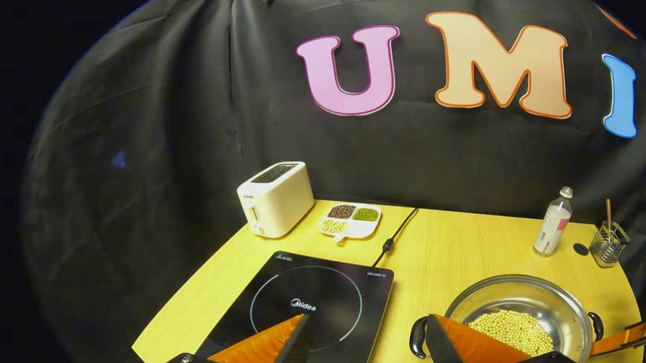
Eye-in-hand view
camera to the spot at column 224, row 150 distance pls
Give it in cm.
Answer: 87.7 centimeters
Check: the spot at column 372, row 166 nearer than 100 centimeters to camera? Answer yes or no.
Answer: yes
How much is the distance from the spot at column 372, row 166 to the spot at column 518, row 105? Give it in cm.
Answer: 47.8 centimeters
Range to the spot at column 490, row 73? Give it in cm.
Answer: 41.9 centimeters
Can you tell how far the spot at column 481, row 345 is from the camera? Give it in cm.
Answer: 6.9 centimeters
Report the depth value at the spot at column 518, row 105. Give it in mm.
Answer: 419 millimeters
